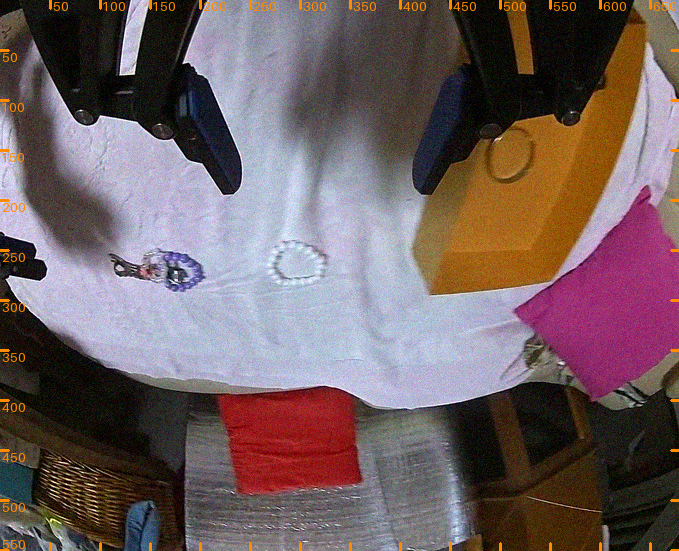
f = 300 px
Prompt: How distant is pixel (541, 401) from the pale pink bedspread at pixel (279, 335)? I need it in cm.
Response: ~96.6 centimetres

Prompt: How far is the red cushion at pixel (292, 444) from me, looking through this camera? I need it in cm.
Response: ~76.0 centimetres

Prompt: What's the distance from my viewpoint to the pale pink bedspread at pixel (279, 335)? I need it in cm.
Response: ~44.3 centimetres

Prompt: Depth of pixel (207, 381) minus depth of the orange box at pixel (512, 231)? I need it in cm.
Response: ~30.1 centimetres

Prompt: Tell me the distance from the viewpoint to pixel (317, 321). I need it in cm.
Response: ~42.4 centimetres

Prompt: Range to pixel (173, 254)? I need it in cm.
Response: ~28.1 centimetres

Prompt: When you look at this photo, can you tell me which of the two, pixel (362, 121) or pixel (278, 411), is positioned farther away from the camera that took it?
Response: pixel (278, 411)

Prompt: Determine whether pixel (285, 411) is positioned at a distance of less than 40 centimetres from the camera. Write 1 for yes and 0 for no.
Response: 0

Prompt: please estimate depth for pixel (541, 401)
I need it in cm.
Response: ~80.9 centimetres

